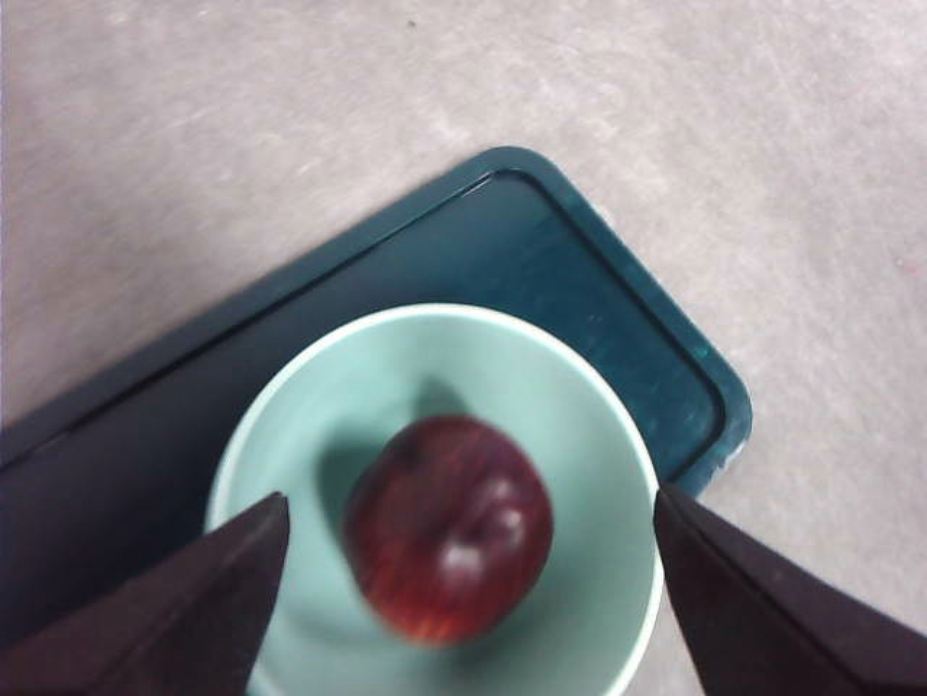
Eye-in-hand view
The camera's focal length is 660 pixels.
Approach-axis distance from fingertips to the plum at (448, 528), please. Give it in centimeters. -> The approach-axis offset between the TCP and the plum at (448, 528) is 4.1 centimeters.
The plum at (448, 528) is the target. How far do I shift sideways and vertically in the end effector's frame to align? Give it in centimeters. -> In the end effector's frame, pointing the fingers straight at the plum at (448, 528) calls for a shift of 0.8 centimeters left and 3.5 centimeters down.
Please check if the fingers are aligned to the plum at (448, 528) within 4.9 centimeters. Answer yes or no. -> yes
